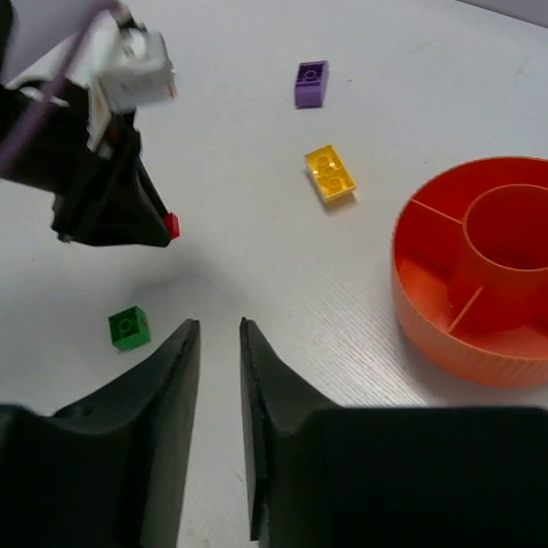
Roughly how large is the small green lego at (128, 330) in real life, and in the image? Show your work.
Real size ~ 3.6 cm
Edge pixels: (123, 312), (134, 347)
Size in the image = sqrt((134 - 123)**2 + (347 - 312)**2) = 37 px
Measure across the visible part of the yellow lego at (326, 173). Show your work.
Real size ~ 3.1 cm
Edge pixels: (314, 179), (342, 167)
Size in the image = sqrt((342 - 314)**2 + (179 - 167)**2) = 30 px
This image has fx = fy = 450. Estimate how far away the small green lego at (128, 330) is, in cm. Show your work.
Distance from the camera = focal length * real size / size in the image = 450 * 3.6 / 37 = 43.8 cm
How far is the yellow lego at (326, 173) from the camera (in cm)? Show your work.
Distance from the camera = focal length * real size / size in the image = 450 * 3.1 / 30 = 46.5 cm
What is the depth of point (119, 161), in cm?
29.7
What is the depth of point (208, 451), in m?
0.374
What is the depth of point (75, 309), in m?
0.485
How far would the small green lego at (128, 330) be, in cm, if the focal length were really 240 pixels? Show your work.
Distance from the camera = focal length * real size / size in the image = 240 * 3.6 / 37 = 23.4 cm
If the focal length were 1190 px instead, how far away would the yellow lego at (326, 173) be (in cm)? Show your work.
Distance from the camera = focal length * real size / size in the image = 1190 * 3.1 / 30 = 123.0 cm
